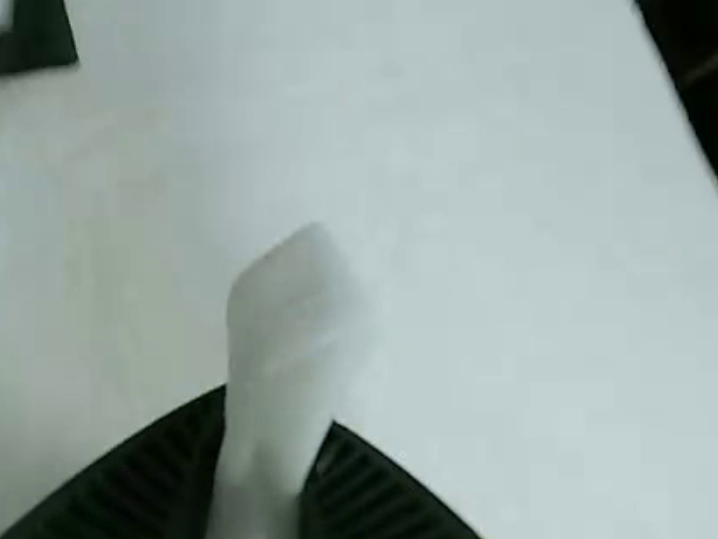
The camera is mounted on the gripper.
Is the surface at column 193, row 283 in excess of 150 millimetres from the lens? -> Yes
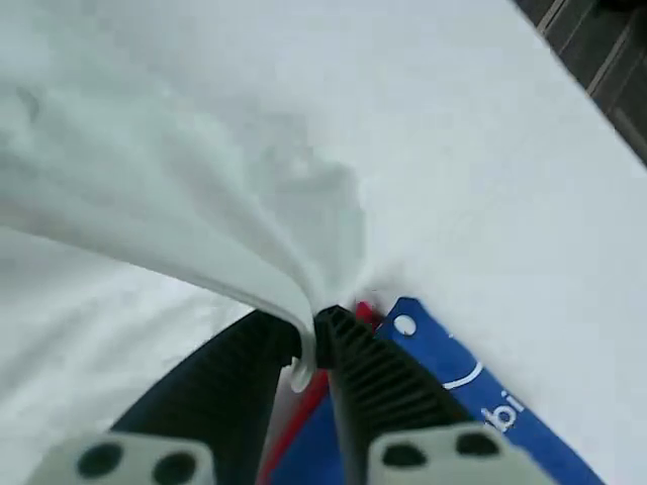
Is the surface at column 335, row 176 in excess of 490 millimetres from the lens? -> No
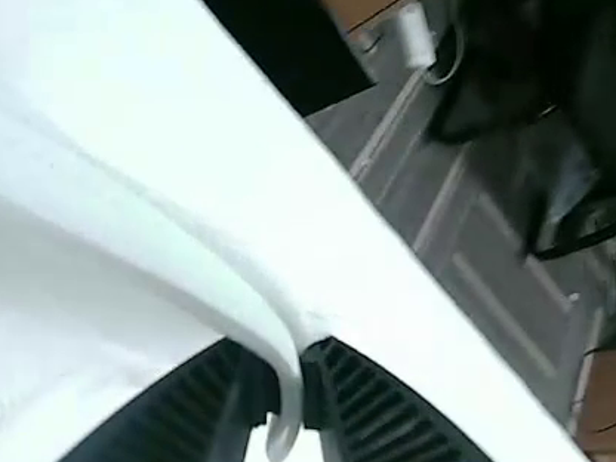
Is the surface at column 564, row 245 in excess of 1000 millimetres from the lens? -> Yes
